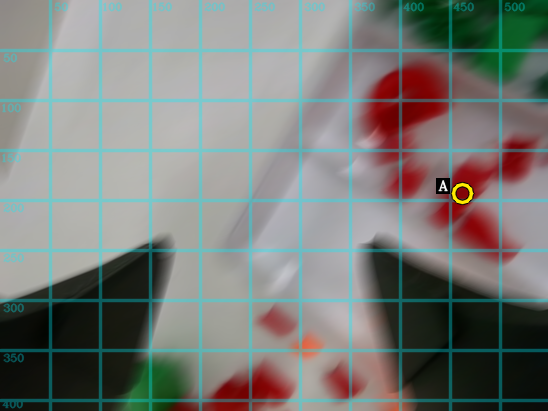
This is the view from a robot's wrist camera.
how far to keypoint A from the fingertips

129 mm

